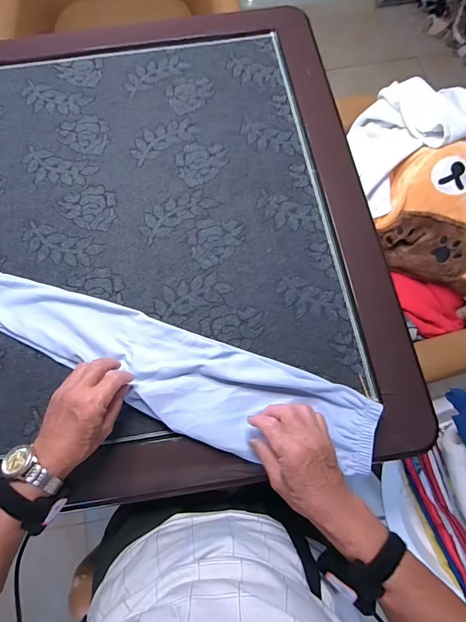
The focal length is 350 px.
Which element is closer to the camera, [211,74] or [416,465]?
[416,465]

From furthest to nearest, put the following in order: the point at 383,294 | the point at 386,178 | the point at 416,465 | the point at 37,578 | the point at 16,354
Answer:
the point at 37,578 > the point at 386,178 > the point at 416,465 > the point at 383,294 > the point at 16,354

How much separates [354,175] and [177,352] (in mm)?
479

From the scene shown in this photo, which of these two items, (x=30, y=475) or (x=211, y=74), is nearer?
(x=30, y=475)

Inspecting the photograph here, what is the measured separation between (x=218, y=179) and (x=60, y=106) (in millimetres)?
370

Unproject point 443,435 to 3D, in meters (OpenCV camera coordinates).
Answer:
(0.357, 0.216, 0.622)

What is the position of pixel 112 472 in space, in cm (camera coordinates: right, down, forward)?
(-18.8, 25.1, 50.9)

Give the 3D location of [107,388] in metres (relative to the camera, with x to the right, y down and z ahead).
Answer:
(-0.161, 0.100, 0.426)

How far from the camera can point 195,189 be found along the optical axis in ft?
2.181

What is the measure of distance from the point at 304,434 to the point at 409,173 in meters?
0.689

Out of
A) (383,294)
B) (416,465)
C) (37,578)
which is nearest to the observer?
(383,294)

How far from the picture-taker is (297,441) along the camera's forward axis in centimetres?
42.2

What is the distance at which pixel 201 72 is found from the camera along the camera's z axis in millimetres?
765

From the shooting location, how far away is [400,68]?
1.888 m

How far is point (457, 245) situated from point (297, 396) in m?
0.557

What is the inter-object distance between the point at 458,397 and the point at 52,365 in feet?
2.271

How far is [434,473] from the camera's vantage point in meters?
0.648

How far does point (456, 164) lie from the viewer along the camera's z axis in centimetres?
81.2

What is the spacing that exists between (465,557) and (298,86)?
0.948 meters

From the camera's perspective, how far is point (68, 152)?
2.215 feet

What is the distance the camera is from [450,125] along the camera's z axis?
2.614 ft

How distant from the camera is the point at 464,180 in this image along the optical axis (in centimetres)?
80.9

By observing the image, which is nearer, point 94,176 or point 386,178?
point 94,176
